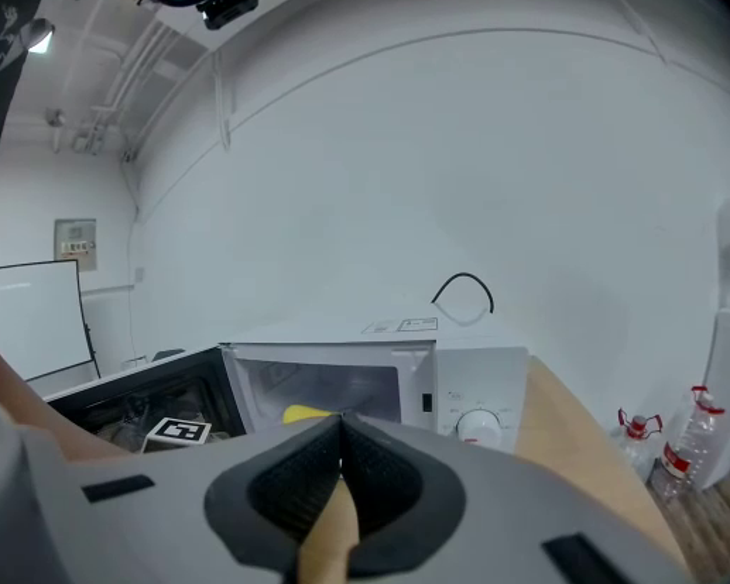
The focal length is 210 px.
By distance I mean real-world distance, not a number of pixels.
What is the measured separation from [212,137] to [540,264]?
5.982ft

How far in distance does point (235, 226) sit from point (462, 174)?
41.51 inches

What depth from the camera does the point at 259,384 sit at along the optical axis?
13.96 inches

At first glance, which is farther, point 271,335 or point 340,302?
point 340,302

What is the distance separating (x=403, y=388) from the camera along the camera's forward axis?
0.691 ft

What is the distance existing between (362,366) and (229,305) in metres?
1.10

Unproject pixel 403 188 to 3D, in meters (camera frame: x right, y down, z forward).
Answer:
(0.137, -0.365, 0.714)

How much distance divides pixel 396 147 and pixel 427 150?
0.11 meters

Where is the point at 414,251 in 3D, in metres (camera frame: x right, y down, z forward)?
(0.169, -0.138, 0.722)

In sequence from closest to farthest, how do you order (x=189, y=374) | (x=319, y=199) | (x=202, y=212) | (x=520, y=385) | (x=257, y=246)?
1. (x=520, y=385)
2. (x=189, y=374)
3. (x=319, y=199)
4. (x=257, y=246)
5. (x=202, y=212)

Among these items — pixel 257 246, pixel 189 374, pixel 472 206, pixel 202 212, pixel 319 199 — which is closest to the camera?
pixel 189 374

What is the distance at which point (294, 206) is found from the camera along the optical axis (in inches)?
33.69

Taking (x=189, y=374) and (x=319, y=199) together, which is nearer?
(x=189, y=374)

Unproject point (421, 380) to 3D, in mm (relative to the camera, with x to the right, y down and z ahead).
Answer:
(58, 89, 203)

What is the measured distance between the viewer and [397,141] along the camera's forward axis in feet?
2.31

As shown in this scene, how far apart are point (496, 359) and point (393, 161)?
2.525 ft

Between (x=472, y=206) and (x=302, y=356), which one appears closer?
(x=302, y=356)

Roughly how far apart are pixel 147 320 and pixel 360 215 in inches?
92.64

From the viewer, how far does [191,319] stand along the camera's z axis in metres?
1.19

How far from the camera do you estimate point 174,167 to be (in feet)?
3.86

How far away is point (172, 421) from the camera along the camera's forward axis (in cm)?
16.7

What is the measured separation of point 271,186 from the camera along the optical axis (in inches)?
34.88

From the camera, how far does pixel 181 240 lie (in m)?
1.17
